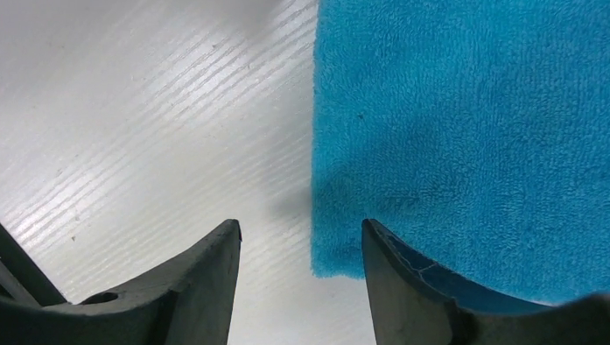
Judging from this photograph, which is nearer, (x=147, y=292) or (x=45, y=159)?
(x=147, y=292)

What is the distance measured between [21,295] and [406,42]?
254 mm

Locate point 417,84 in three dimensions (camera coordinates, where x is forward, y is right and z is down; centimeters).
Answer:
(15.0, 4.5, -3.5)

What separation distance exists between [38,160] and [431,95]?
192 millimetres

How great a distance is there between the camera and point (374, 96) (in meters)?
0.15

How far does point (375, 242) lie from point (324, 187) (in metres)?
0.05

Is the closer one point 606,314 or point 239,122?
point 606,314

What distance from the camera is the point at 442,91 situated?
149 mm

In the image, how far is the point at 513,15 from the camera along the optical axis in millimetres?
138

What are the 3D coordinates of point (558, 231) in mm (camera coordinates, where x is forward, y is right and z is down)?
(150, 101, 24)

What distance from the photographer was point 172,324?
73 mm

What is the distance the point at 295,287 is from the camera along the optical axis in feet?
0.62

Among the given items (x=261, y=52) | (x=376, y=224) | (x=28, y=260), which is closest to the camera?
(x=376, y=224)

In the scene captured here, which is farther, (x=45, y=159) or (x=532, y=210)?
(x=45, y=159)

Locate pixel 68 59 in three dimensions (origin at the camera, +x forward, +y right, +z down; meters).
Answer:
(0.175, -0.109, -0.052)

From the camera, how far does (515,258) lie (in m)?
0.15

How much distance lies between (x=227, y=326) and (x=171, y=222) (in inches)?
3.17

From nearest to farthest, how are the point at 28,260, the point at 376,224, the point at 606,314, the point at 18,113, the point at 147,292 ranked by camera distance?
1. the point at 606,314
2. the point at 147,292
3. the point at 376,224
4. the point at 18,113
5. the point at 28,260

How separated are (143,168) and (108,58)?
52 millimetres

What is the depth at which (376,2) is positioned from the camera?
146mm

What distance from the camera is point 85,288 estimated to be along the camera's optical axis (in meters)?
0.21

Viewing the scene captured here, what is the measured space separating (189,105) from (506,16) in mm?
132

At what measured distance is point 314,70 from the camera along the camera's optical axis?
0.521 ft
